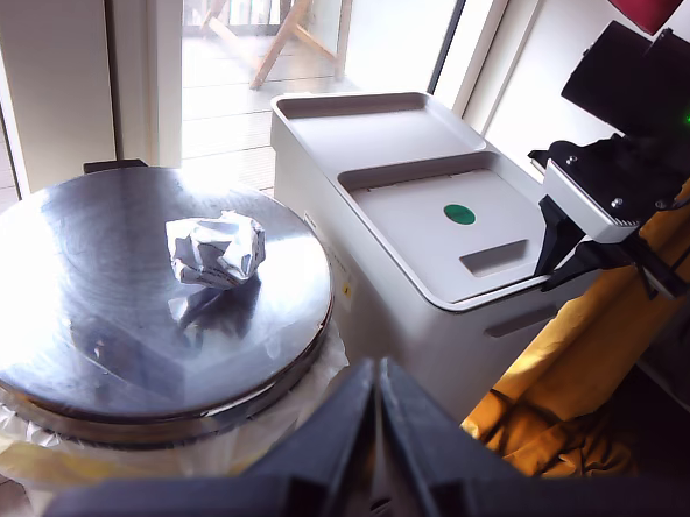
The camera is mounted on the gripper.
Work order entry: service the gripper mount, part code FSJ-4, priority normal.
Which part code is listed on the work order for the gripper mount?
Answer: The part code listed is FSJ-4.
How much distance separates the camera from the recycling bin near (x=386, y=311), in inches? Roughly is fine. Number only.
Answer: 20
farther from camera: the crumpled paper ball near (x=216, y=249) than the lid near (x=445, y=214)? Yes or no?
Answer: no
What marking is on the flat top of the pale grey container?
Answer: A green dot
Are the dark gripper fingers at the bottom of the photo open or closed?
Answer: The gripper looks closed, with its fingertips together.
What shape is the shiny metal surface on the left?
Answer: Round
